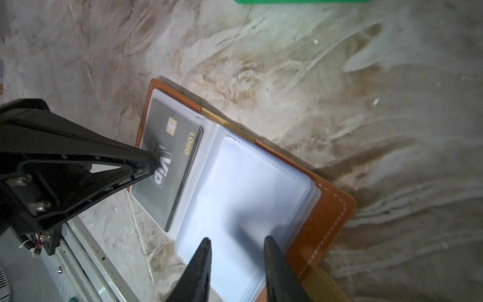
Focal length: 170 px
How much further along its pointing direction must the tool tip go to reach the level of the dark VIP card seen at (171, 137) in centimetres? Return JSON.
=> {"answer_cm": 5.2}
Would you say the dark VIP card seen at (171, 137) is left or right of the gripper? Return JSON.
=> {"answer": "left"}
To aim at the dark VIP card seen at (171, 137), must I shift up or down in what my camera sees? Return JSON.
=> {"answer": "up"}
